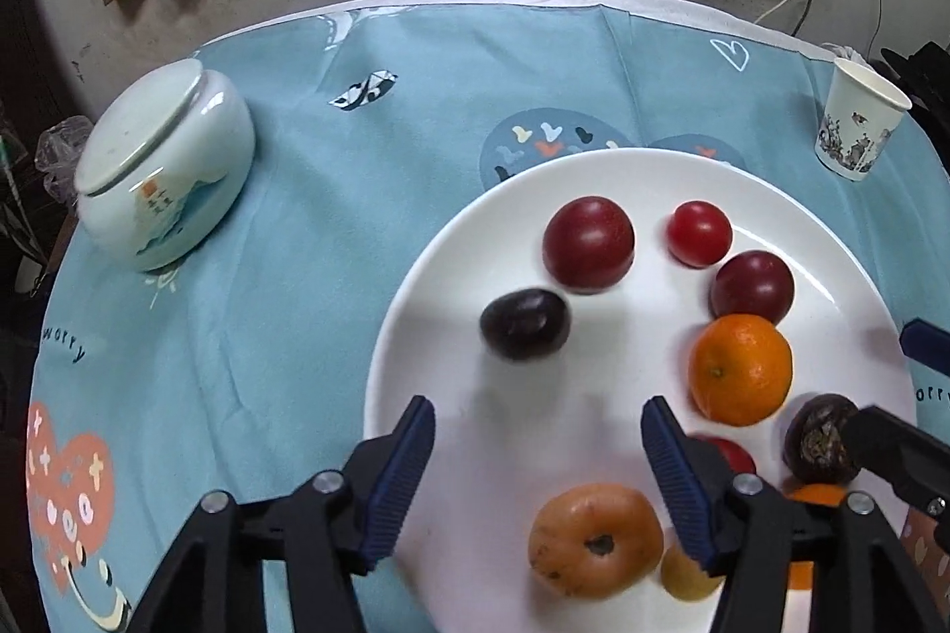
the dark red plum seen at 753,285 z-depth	15.9 cm
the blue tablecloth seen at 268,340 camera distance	16.4 cm
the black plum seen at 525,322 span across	3.4 cm
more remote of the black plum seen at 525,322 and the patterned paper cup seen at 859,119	the patterned paper cup
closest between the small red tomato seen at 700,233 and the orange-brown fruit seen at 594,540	the orange-brown fruit
